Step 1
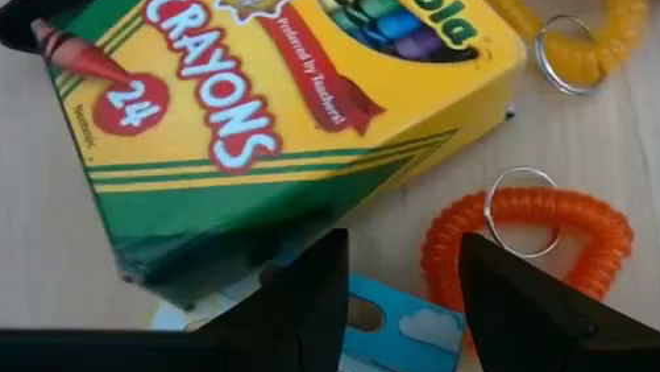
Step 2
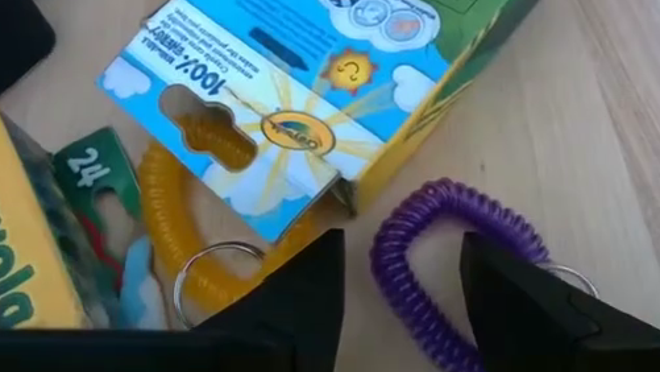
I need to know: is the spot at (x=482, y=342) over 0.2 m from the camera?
no

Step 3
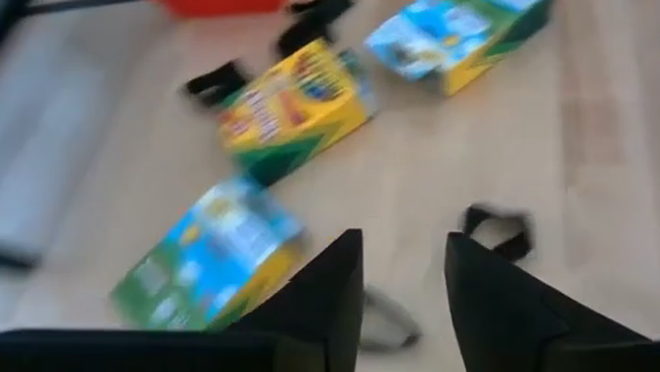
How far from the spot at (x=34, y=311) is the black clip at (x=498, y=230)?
about 0.311 m

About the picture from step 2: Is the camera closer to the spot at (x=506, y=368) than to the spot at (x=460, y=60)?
yes

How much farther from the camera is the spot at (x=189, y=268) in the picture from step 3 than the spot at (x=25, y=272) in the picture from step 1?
0.120 m

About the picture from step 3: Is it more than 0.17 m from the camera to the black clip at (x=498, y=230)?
yes

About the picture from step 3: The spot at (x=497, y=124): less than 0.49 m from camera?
yes

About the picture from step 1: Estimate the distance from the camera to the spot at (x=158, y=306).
about 0.119 m

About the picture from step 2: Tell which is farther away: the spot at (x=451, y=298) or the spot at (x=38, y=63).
the spot at (x=38, y=63)

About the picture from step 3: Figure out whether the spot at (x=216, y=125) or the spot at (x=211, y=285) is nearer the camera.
the spot at (x=211, y=285)

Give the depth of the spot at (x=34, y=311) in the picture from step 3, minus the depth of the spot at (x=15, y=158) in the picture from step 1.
0.169 m

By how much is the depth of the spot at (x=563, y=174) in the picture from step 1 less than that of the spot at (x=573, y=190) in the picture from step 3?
0.117 m

